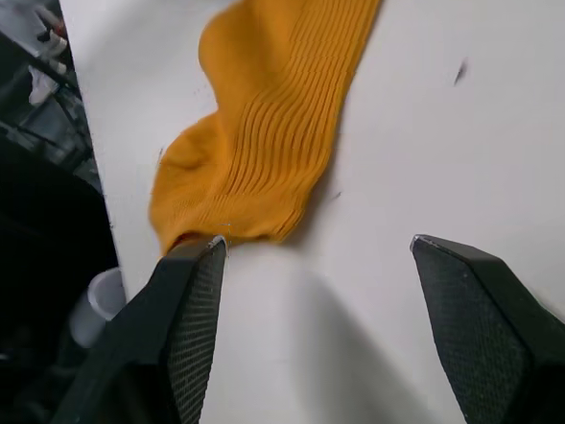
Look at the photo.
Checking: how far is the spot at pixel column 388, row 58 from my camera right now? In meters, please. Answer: ~0.145 meters
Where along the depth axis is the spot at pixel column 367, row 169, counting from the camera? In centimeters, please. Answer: ~13.0 centimeters
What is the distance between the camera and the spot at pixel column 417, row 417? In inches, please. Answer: ~3.6 inches
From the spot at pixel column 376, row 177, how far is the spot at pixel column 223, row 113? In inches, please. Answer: ~3.0 inches
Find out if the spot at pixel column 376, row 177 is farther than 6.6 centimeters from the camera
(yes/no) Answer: yes
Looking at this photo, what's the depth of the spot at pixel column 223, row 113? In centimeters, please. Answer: ~16.6 centimeters
